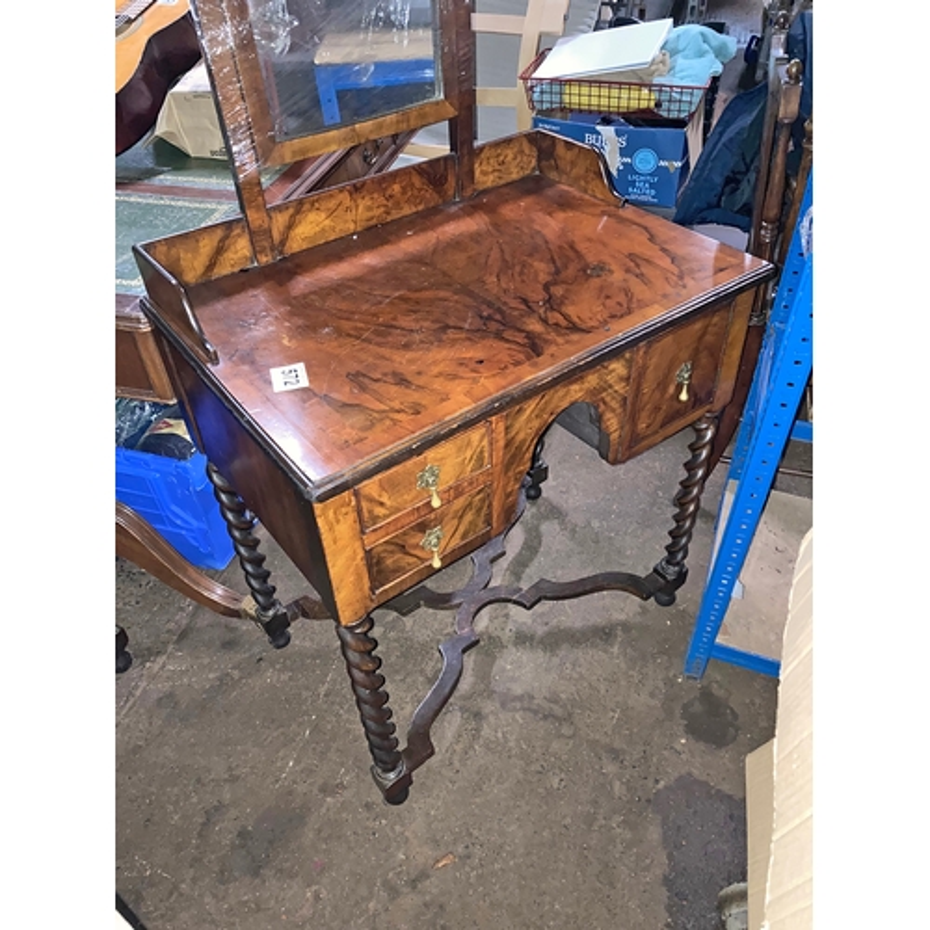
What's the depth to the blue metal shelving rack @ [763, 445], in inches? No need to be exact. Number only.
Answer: 71
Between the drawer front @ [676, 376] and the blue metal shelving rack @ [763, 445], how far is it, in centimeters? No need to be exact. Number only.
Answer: 18
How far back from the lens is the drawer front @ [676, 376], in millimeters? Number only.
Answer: 1841
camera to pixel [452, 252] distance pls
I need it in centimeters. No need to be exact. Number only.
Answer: 187
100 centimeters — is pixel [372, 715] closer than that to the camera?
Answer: Nope
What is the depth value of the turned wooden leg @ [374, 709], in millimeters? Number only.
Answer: 1846
